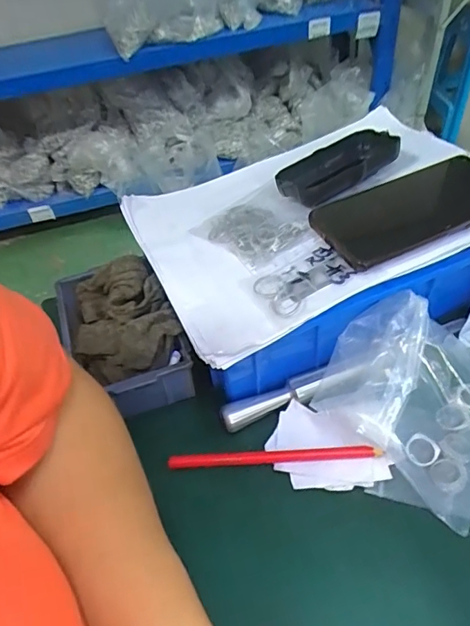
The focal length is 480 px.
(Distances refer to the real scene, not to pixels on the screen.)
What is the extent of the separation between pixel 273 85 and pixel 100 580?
1949 millimetres

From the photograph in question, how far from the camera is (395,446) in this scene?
355 mm

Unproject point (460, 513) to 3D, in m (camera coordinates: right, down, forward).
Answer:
(0.155, 0.137, 0.327)

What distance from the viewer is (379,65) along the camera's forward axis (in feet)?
5.493

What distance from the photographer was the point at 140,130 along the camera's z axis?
88.19 inches

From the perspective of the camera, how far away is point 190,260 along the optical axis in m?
0.404

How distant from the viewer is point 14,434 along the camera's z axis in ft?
0.686

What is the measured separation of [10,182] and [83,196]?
43.6 centimetres

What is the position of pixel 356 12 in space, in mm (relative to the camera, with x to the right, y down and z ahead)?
(398, -987, 1565)

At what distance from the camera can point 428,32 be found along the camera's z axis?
5.003 ft

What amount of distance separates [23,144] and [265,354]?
95.08 inches

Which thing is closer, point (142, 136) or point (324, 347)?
point (324, 347)

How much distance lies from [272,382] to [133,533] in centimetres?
19.4

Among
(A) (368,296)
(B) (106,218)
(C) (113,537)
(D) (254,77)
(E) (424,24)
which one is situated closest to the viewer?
(C) (113,537)

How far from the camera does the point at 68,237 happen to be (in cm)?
220.0

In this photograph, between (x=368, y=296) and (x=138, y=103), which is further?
(x=138, y=103)

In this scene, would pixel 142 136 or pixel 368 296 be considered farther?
pixel 142 136

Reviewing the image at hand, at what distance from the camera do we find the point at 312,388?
38.4cm

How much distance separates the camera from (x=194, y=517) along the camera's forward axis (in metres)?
0.345

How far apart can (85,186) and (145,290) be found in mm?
1875

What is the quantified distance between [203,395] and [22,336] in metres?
0.200

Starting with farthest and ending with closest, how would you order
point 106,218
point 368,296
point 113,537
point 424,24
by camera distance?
point 106,218 > point 424,24 > point 368,296 > point 113,537

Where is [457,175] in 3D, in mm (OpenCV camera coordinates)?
(229, -142, 491)
